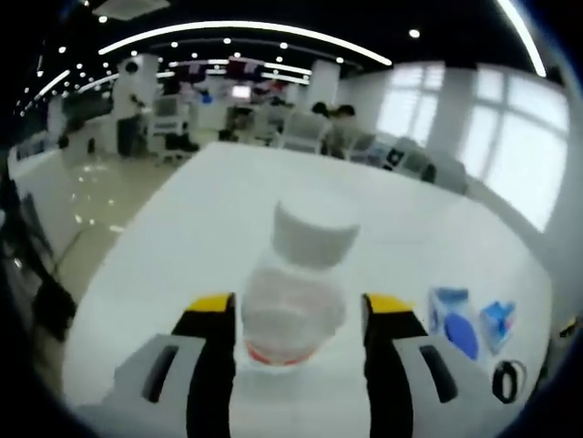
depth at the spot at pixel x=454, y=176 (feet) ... 4.0
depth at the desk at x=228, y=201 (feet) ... 1.3
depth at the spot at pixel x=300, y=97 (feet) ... 15.8
